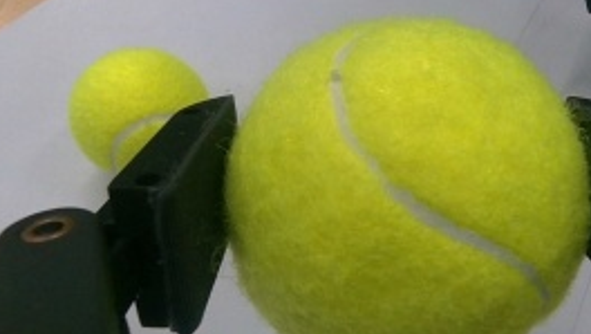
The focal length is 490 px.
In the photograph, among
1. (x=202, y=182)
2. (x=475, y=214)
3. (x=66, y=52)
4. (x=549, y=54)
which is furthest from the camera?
(x=66, y=52)

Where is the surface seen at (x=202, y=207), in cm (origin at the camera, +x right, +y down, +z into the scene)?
(-1.6, 0.7, 9.1)

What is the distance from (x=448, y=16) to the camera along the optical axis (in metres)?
0.339

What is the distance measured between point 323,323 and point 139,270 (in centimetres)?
3.1

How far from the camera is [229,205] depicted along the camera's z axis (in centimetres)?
9.6

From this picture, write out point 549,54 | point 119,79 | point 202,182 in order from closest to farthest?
point 202,182 → point 119,79 → point 549,54

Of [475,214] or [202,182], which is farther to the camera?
[202,182]

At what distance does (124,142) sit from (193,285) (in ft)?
0.516

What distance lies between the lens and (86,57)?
0.335m

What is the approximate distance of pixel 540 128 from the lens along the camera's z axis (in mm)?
78

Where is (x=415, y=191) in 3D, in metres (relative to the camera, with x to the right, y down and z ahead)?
(0.018, 0.004, 0.072)

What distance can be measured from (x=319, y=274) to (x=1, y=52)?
1.108ft

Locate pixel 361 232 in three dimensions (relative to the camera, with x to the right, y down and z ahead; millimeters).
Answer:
(10, 10, 74)

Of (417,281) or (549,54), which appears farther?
(549,54)

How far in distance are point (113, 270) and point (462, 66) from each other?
65mm

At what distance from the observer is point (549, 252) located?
7.5 cm

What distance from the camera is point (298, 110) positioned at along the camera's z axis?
0.270 ft

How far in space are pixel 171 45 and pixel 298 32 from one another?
0.275 feet

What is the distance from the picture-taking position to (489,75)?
0.262 feet

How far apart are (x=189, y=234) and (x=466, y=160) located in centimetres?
4.8

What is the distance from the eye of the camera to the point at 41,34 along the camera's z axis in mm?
350

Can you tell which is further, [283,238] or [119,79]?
[119,79]

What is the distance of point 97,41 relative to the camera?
0.342m
